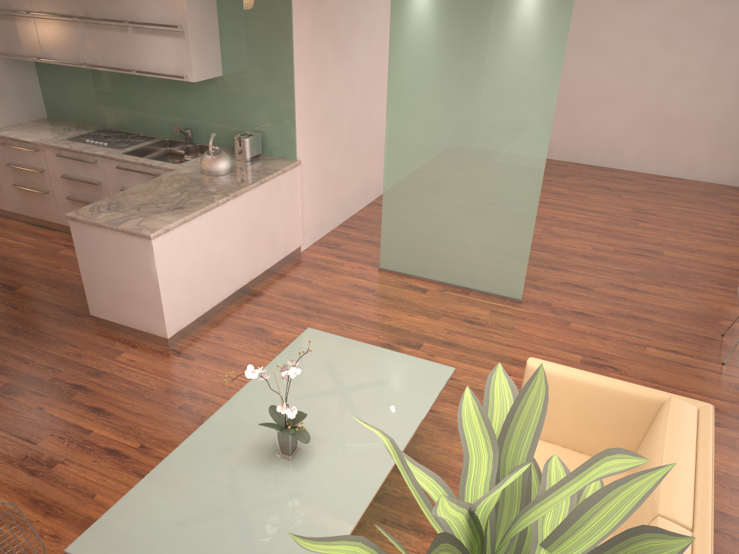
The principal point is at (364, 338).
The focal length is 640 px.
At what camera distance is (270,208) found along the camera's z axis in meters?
5.38

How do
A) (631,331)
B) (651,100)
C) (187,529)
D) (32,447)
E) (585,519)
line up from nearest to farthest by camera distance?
(585,519) → (187,529) → (32,447) → (631,331) → (651,100)

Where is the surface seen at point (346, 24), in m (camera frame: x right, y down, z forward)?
(-0.17, -2.88, 5.83)

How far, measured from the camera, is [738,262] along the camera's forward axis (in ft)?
20.3

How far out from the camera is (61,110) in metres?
6.55

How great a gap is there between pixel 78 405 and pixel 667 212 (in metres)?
6.52

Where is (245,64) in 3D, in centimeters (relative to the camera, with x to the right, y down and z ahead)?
(-101, -233, 540)

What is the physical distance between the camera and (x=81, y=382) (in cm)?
426

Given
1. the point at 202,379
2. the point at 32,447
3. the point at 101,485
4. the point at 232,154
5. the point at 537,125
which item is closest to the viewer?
the point at 101,485

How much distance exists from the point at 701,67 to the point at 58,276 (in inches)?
302

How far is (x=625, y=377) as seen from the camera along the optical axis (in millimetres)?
4477

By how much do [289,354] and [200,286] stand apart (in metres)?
1.51

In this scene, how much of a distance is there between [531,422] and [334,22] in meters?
5.55

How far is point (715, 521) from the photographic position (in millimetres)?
3362

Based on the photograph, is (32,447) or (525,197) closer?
(32,447)

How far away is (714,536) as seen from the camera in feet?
10.8

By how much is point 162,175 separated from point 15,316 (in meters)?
1.59

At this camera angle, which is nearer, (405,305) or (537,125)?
(537,125)

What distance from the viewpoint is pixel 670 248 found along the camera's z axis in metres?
6.44

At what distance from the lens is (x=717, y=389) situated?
4381 millimetres

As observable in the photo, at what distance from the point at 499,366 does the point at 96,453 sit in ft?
10.5

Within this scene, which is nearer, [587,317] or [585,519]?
[585,519]

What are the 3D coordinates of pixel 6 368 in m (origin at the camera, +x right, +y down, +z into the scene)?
(-2.46, 0.20, 4.37)
